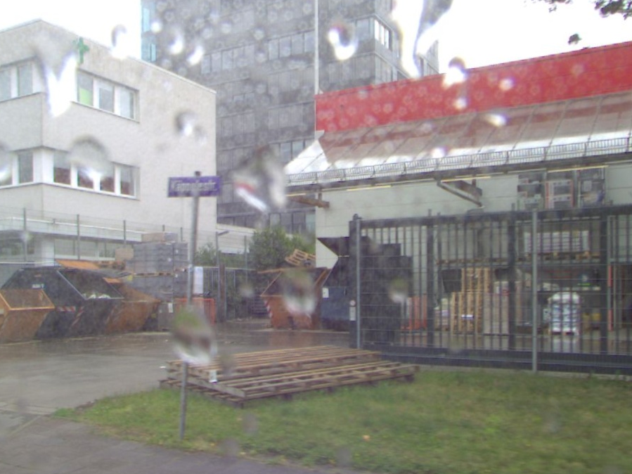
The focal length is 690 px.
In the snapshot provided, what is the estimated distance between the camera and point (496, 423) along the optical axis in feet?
24.7

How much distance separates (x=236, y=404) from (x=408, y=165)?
14.6 metres

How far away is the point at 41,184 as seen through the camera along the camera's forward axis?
2818cm

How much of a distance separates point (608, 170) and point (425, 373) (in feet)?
49.3

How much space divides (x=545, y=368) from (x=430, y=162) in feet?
38.0

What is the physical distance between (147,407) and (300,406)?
1902mm

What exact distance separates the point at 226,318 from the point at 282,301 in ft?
23.8

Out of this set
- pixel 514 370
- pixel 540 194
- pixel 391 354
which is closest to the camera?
pixel 514 370

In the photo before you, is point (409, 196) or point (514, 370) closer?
point (514, 370)

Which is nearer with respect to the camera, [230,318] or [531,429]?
[531,429]

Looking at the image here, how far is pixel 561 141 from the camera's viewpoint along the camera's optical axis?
24501 mm

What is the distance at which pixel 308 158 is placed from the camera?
83.9 ft

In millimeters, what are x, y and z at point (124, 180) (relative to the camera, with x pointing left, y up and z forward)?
(10909, 3115, 38808)

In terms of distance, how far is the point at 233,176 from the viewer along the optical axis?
2834 inches

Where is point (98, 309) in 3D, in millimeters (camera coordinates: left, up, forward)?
(6630, -2101, 20365)

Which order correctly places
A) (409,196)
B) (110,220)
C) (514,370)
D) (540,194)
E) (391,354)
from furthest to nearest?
(110,220) → (409,196) → (540,194) → (391,354) → (514,370)

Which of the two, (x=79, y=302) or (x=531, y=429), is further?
(x=79, y=302)

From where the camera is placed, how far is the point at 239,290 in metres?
34.9

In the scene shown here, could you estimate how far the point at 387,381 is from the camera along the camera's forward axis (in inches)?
388

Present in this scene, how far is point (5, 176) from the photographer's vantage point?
33407 mm

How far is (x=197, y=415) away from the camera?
25.3 feet

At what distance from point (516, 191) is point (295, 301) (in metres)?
8.55

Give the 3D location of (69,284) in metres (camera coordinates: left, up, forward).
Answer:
(7.31, -1.35, 19.92)
